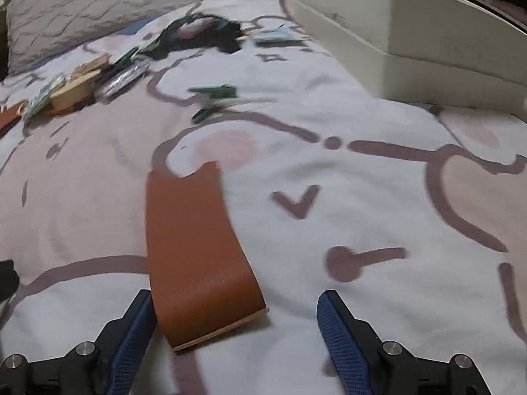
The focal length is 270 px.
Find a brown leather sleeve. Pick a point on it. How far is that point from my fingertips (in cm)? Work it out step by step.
Where the fingertips would meet: pixel (241, 298), depth ≈ 12.9 cm
Brown leather sleeve: pixel (206, 291), depth ≈ 10.2 cm
Ahead = object depth - fingertip depth = 10.2 - 12.9 = -2.7 cm
Right of the fingertips ≈ -1.4 cm
Down from the fingertips ≈ -1.0 cm
Total distance = √(ahead² + right² + down²) = √((-2.7)² + (-1.4)² + (-1.0)²) = 3.2 cm
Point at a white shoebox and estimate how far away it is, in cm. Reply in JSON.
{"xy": [415, 43], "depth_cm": 15.2}
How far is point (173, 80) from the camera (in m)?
0.259
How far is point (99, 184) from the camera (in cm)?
17.8
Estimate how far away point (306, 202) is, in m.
0.145
